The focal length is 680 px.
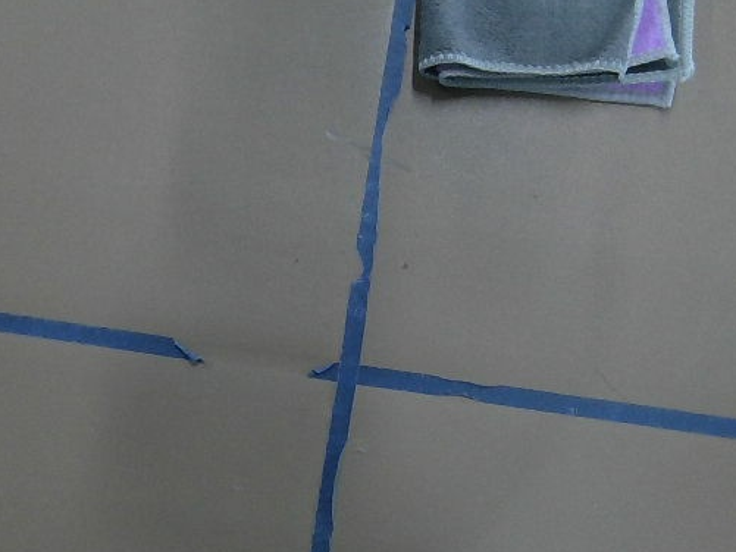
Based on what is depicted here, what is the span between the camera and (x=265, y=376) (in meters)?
0.340

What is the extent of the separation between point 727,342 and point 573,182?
0.110 m

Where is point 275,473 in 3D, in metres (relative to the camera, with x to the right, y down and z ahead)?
(-0.046, 0.099, 0.336)

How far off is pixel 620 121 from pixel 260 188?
7.31 inches

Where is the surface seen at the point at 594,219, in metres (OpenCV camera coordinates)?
(0.114, -0.028, 0.342)

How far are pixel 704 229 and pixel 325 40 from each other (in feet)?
0.704

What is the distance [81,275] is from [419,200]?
176mm

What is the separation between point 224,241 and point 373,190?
81 mm

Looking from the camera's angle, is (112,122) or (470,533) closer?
(470,533)

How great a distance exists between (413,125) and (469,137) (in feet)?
0.095

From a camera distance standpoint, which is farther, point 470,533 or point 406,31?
point 406,31

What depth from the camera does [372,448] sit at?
336 mm

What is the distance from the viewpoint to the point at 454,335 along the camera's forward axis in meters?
0.339

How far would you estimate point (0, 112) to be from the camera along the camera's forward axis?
1.168 feet

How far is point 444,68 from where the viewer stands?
0.333 metres

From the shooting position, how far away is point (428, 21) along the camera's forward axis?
33.3 cm

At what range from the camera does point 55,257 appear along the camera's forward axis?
1.144 ft

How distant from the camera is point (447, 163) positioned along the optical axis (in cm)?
34.7

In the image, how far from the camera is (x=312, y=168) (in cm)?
34.8

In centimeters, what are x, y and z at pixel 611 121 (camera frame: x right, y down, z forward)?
(12.3, -7.8, 34.6)
